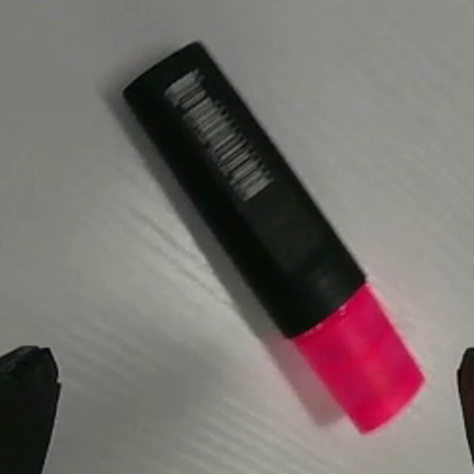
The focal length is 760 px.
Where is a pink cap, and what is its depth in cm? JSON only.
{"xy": [354, 350], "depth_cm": 18.8}
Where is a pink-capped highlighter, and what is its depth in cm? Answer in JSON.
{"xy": [265, 218], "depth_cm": 18.0}
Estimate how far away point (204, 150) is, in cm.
17.5
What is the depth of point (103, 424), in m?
0.177
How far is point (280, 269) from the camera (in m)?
0.181
